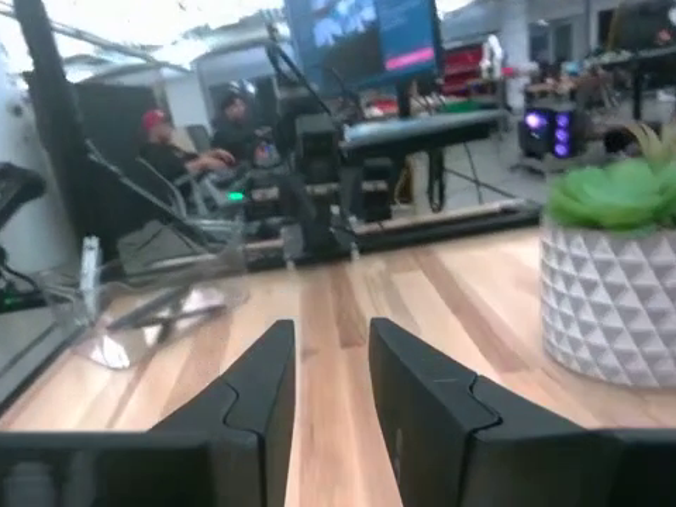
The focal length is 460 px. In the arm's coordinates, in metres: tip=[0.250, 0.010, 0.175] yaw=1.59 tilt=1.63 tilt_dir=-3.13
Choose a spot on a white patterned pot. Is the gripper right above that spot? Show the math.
White patterned pot: pixel (640, 293)
Where the gripper would land: below the picture
Offset right in the picture ≈ 0.229 m
Offset up in the picture ≈ 0.204 m
Picture right, in the arm's axes = (cos(yaw), sin(yaw)) = (cos(1.59), sin(1.59)) = (-0.019, 1.000)
Picture up, in the arm's axes = (-sin(yaw), cos(yaw)) = (-1.000, -0.019)
Move = offset right * picture right + offset up * picture up = 0.229 * (-0.019, 1.000) + 0.204 * (-1.000, -0.019) = (-0.208, 0.225) m
Goal = tip + move = (0.250, 0.010) + (-0.208, 0.225) = (0.042, 0.235) m
Length of the move = sqrt((-0.208)^2 + 0.225^2) = 0.306 m
Lined up (within 0.02 m)? 0.306 >= 0.02, so no
